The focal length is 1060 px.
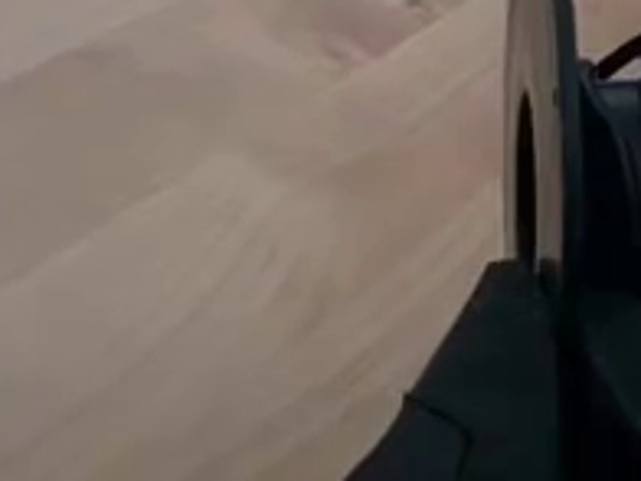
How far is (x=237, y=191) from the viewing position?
21.6 cm

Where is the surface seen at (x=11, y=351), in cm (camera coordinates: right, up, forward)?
(-4.9, -1.7, 18.2)

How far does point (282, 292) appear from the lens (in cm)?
20.1

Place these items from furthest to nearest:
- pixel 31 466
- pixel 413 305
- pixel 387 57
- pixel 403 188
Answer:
pixel 387 57, pixel 403 188, pixel 413 305, pixel 31 466

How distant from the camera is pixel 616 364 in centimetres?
8.1

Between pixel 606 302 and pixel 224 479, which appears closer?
pixel 606 302

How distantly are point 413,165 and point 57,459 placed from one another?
0.10 m

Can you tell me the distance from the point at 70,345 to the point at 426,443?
0.12 meters

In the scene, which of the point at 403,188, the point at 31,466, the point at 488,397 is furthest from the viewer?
the point at 403,188

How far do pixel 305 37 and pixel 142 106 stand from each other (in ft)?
0.16

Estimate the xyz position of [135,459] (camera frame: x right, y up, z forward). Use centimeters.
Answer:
(-2.8, -3.3, 17.2)

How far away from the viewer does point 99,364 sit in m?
0.18

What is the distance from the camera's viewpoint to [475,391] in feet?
0.26

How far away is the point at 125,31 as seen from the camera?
0.25 metres

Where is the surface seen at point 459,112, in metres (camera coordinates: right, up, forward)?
(0.033, 0.030, 0.248)

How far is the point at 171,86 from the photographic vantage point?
0.774 ft

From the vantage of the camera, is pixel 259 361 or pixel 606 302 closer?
pixel 606 302

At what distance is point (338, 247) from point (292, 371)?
0.03 metres

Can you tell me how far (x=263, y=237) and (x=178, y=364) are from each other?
0.03 meters

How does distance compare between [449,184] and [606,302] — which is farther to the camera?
[449,184]

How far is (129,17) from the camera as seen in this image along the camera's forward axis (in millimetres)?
250

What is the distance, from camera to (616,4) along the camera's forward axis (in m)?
0.30

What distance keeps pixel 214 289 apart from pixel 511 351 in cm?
11.9
